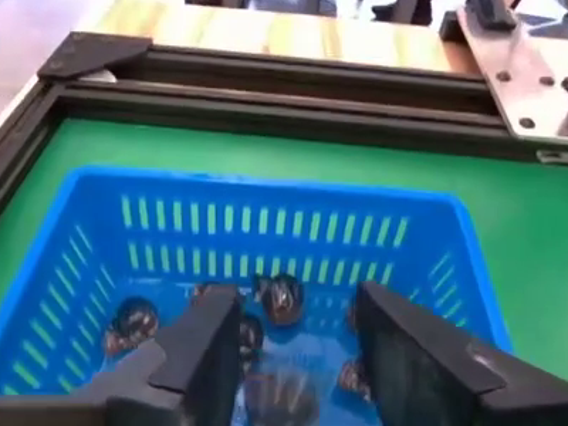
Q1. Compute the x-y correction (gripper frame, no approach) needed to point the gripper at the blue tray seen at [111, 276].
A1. Left by 0.075 meters and down by 0.037 meters

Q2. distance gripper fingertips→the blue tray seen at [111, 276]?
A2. About 0.121 meters

